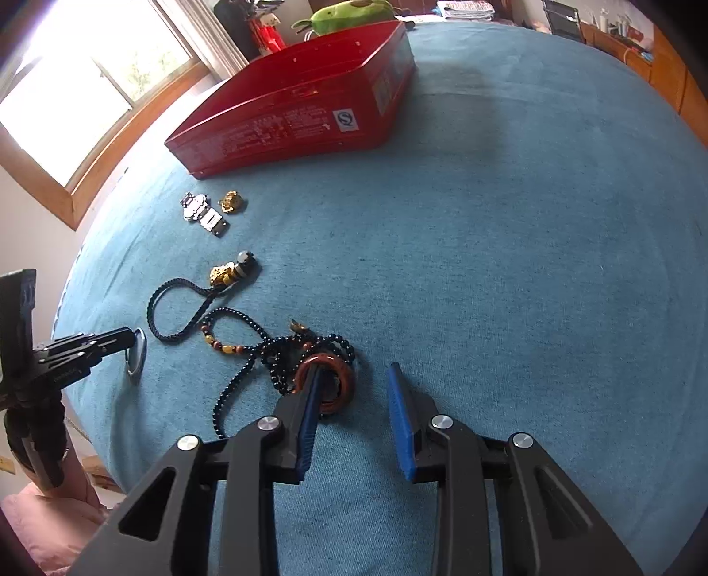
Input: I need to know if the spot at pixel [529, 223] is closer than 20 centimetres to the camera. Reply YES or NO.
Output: YES.
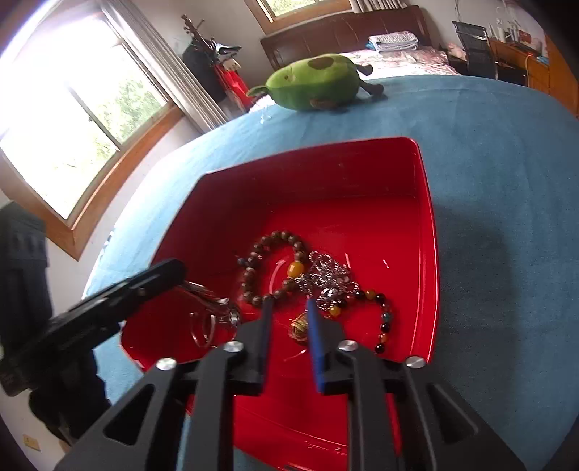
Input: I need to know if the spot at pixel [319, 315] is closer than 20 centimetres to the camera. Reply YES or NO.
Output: YES.
